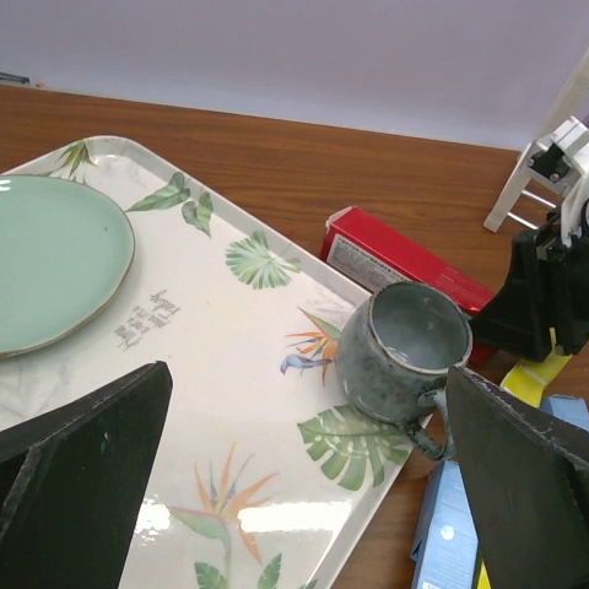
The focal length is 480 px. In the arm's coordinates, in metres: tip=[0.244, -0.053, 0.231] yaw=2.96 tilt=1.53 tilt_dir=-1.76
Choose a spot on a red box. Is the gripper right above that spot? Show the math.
Red box: pixel (367, 250)
Where the gripper would land: (259, 542)
Error right in the picture ≈ 0.074 m
Error up in the picture ≈ 0.237 m
Picture right, in the arm's axes = (cos(yaw), sin(yaw)) = (cos(2.96), sin(2.96)) = (-0.984, 0.181)
Picture up, in the arm's axes = (-sin(yaw), cos(yaw)) = (-0.181, -0.984)
Move = error right × picture right + error up × picture up = 0.074 × (-0.984, 0.181) + 0.237 × (-0.181, -0.984) = (-0.116, -0.220) m
New position = tip + move = (0.244, -0.053) + (-0.116, -0.220) = (0.128, -0.273) m
Distance to move = √((-0.116)² + (-0.220)²) = 0.249 m
Lined up (within 0.02 m)? 0.249 ≥ 0.02, so no
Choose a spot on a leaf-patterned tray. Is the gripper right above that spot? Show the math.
Leaf-patterned tray: pixel (271, 477)
Where the gripper would land: (259, 542)
Error right in the picture ≈ 0.004 m
Error up in the picture ≈ 0.042 m
Picture right, in the arm's axes = (cos(yaw), sin(yaw)) = (cos(2.96), sin(2.96)) = (-0.984, 0.181)
Picture up, in the arm's axes = (-sin(yaw), cos(yaw)) = (-0.181, -0.984)
Move = error right × picture right + error up × picture up = 0.004 × (-0.984, 0.181) + 0.042 × (-0.181, -0.984) = (-0.012, -0.041) m
New position = tip + move = (0.244, -0.053) + (-0.012, -0.041) = (0.232, -0.094) m
Distance to move = √((-0.012)² + (-0.041)²) = 0.043 m
Lined up (within 0.02 m)? 0.043 ≥ 0.02, so no
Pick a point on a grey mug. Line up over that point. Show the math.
Grey mug: pixel (403, 340)
Where the gripper would land: (259, 542)
Error right in the picture ≈ 0.105 m
Error up in the picture ≈ 0.153 m
Picture right, in the arm's axes = (cos(yaw), sin(yaw)) = (cos(2.96), sin(2.96)) = (-0.984, 0.181)
Picture up, in the arm's axes = (-sin(yaw), cos(yaw)) = (-0.181, -0.984)
Move = error right × picture right + error up × picture up = 0.105 × (-0.984, 0.181) + 0.153 × (-0.181, -0.984) = (-0.131, -0.132) m
New position = tip + move = (0.244, -0.053) + (-0.131, -0.132) = (0.113, -0.185) m
Distance to move = √((-0.131)² + (-0.132)²) = 0.186 m
Lined up before the move (within 0.02 m)? 0.186 ≥ 0.02, so no
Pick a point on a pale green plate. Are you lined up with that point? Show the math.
Pale green plate: pixel (34, 252)
Where the gripper would land: (259, 542)
Error right in the picture ≈ -0.211 m
Error up in the picture ≈ 0.215 m
Picture right, in the arm's axes = (cos(yaw), sin(yaw)) = (cos(2.96), sin(2.96)) = (-0.984, 0.181)
Picture up, in the arm's axes = (-sin(yaw), cos(yaw)) = (-0.181, -0.984)
Move = error right × picture right + error up × picture up = -0.211 × (-0.984, 0.181) + 0.215 × (-0.181, -0.984) = (0.169, -0.250) m
New position = tip + move = (0.244, -0.053) + (0.169, -0.250) = (0.413, -0.303) m
Distance to move = √(0.169² + (-0.250)²) = 0.302 m
Lined up (within 0.02 m)? 0.302 ≥ 0.02, so no
